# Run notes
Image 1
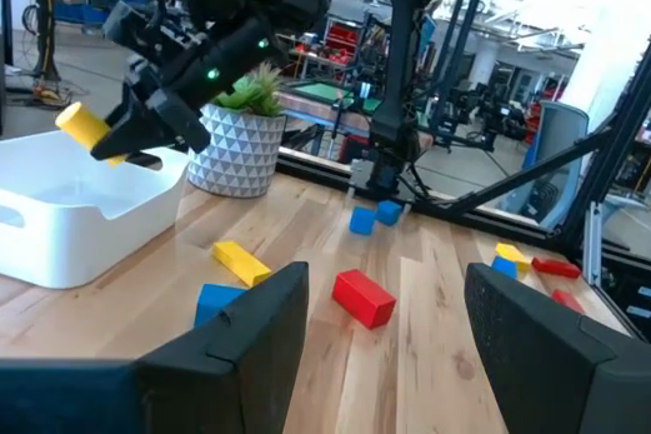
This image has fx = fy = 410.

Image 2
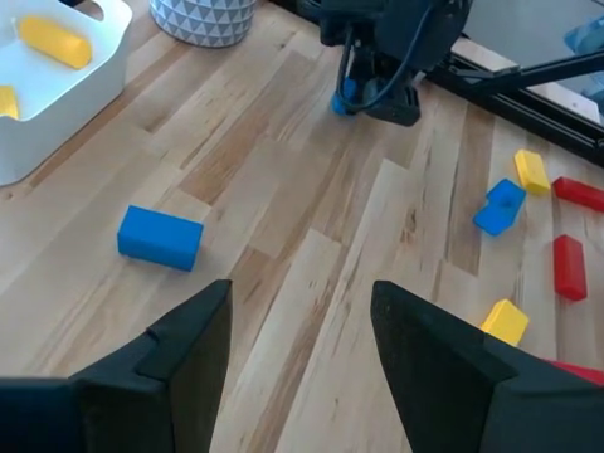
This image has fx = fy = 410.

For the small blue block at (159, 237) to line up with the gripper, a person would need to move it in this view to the right.
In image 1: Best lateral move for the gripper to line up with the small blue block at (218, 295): left.
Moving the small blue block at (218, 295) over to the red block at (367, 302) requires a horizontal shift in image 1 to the right.
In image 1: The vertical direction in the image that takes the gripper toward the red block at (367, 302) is down.
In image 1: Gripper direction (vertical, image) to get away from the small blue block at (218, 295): up.
